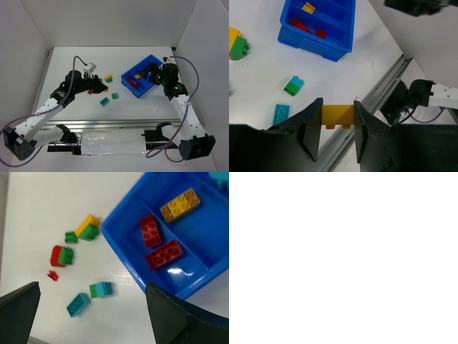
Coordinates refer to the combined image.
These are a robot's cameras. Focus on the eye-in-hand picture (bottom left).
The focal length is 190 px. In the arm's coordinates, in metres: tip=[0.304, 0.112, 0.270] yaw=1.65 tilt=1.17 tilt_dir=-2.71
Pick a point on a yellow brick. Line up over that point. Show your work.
Yellow brick: pixel (180, 203)
Going straight down, the gripper lands at: (182, 290)
Error right in the picture ≈ 0.015 m
Error up in the picture ≈ 0.155 m
Picture right, in the arm's axes = (cos(yaw), sin(yaw)) = (cos(1.65), sin(1.65)) = (-0.079, 0.997)
Picture up, in the arm's axes = (-sin(yaw), cos(yaw)) = (-0.997, -0.079)
Move = error right * picture right + error up * picture up = 0.015 * (-0.079, 0.997) + 0.155 * (-0.997, -0.079) = (-0.156, 0.003) m
New position = tip + move = (0.304, 0.112) + (-0.156, 0.003) = (0.148, 0.115) m
Distance to move = sqrt((-0.156)^2 + 0.003^2) = 0.156 m
Lined up already (within 0.02 m)? 0.156 >= 0.02, so no
